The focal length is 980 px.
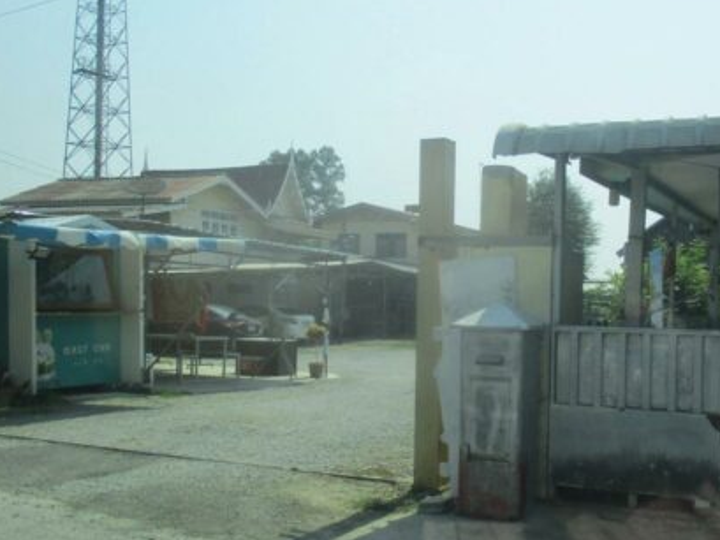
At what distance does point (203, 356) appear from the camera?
21.6m

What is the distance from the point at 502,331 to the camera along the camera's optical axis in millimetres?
7249

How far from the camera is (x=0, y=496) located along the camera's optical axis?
26.7 feet

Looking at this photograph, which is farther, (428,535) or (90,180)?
(90,180)

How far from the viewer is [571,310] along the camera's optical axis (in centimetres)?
814

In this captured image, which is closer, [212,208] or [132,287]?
[132,287]

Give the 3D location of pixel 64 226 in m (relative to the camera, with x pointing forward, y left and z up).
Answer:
(13.64, 4.05, 0.60)

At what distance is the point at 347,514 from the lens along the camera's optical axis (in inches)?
297

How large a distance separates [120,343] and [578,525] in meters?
10.7

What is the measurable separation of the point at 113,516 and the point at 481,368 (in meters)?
3.03

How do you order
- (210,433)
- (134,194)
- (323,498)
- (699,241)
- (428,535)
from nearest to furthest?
(428,535) → (323,498) → (210,433) → (699,241) → (134,194)

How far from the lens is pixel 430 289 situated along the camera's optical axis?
842 cm

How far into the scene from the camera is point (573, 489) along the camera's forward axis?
761cm

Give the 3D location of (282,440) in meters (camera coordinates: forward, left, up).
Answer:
(10.90, 0.86, -1.90)

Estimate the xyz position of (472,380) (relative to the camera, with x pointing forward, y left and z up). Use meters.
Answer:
(7.29, -0.85, -0.83)

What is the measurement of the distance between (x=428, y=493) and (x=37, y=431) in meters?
5.33

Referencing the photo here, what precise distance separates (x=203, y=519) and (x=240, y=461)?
2.19 metres

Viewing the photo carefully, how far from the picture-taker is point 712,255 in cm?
1111

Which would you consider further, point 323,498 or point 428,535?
point 323,498

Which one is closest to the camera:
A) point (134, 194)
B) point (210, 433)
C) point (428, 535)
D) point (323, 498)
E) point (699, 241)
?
point (428, 535)

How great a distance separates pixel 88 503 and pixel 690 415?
4763 mm

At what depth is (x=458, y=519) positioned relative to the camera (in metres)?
7.21

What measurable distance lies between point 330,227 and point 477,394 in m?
42.9
